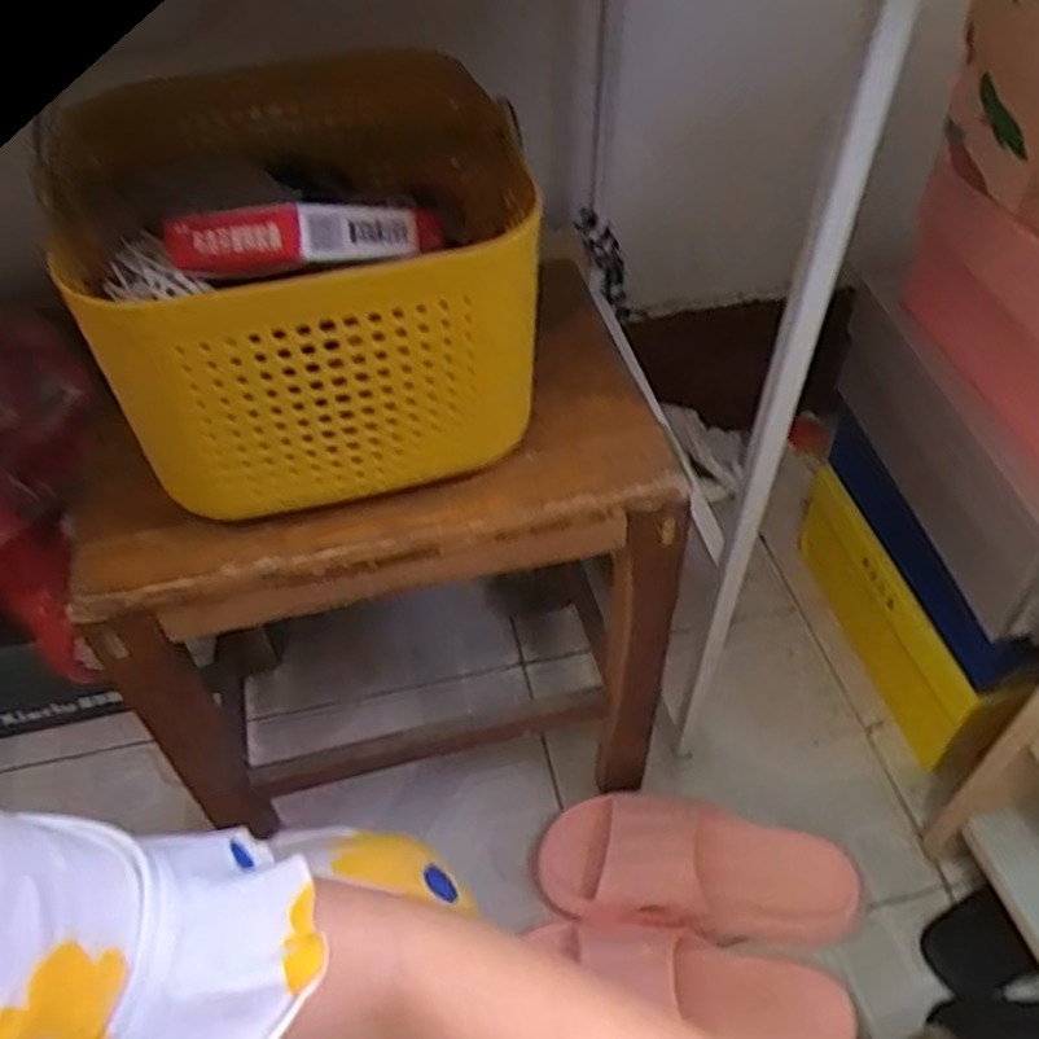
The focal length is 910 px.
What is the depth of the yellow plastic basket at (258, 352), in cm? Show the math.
Opposite edges: (50, 277), (539, 277)
True size parallel to the image plane ≈ 28.3 cm
Size in pixels = 539 − 50 = 489 px
Distance = focal length × true size / size in pixels = 910 × 28.3 / 489 = 52.7 cm
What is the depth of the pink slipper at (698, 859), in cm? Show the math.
Opposite edges: (538, 845), (861, 892)
True size parallel to the image plane ≈ 27.6 cm
Size in pixels = √((861 − 538)² + (892 − 845)²) = 326 px
Distance = focal length × true size / size in pixels = 910 × 27.6 / 326 = 77.0 cm
